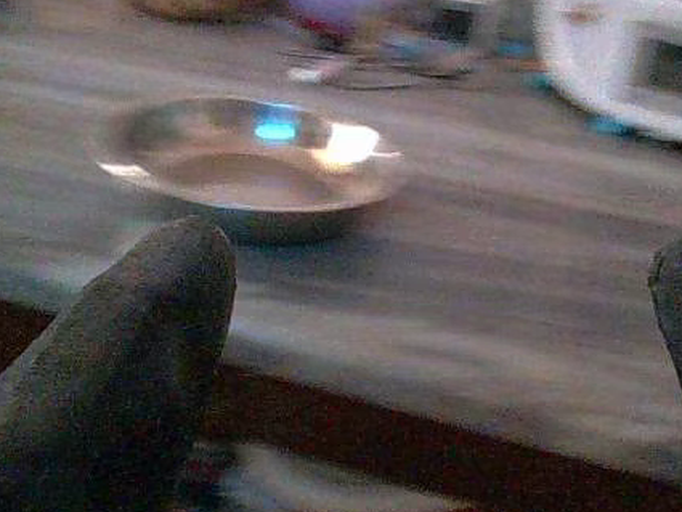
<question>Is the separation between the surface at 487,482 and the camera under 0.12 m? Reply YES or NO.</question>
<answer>NO</answer>
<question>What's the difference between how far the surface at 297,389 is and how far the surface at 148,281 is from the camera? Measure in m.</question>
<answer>0.147 m</answer>
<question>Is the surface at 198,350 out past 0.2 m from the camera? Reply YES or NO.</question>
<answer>NO</answer>
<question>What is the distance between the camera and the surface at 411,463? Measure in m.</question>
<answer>0.229 m</answer>
